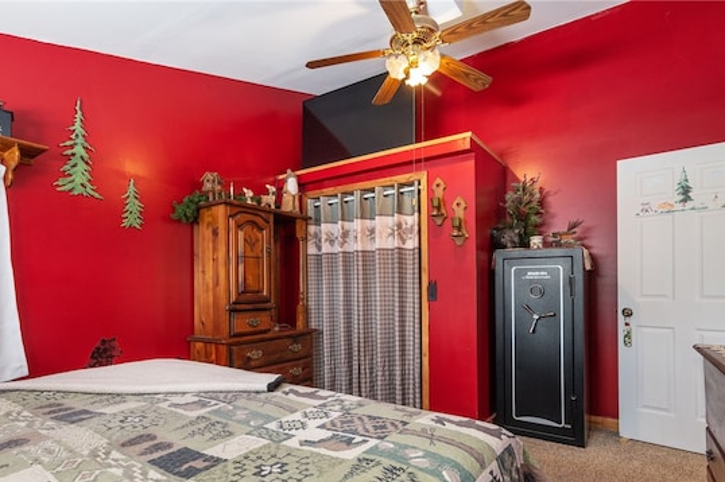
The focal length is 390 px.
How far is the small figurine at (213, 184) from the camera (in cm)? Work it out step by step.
Opposite edges: (211, 171), (211, 201)
Actual size ~ 22.2 cm
Apparent size = 201 - 171 = 30 px
Depth = focal length * actual size / apparent size = 390 * 22.2 / 30 = 288.6 cm
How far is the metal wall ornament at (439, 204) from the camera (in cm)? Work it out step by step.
Opposite edges: (437, 177), (438, 225)
Actual size ~ 37.4 cm
Apparent size = sqrt((438 - 437)**2 + (225 - 177)**2) = 48 px
Depth = focal length * actual size / apparent size = 390 * 37.4 / 48 = 303.9 cm
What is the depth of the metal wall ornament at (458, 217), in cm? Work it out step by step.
Opposite edges: (459, 196), (459, 245)
Actual size ~ 37.3 cm
Apparent size = 245 - 196 = 49 px
Depth = focal length * actual size / apparent size = 390 * 37.3 / 49 = 296.9 cm
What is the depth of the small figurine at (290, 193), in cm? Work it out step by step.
Opposite edges: (290, 169), (290, 211)
Actual size ~ 38.9 cm
Apparent size = 211 - 169 = 42 px
Depth = focal length * actual size / apparent size = 390 * 38.9 / 42 = 361.2 cm
